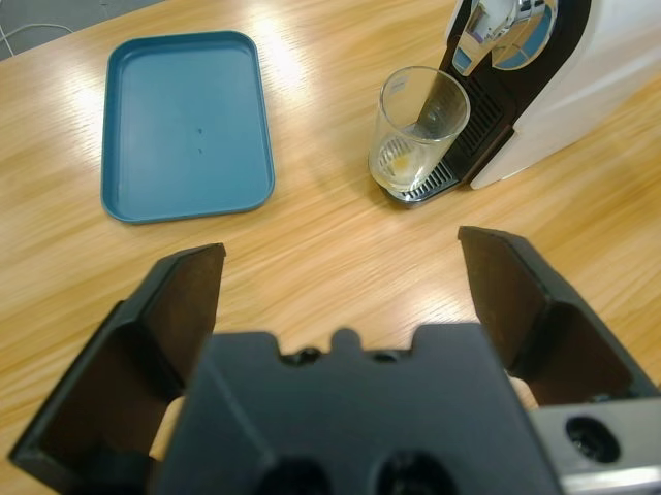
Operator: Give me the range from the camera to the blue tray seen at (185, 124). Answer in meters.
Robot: 0.336 m
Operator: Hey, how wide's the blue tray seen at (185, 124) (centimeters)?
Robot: 17.0 cm
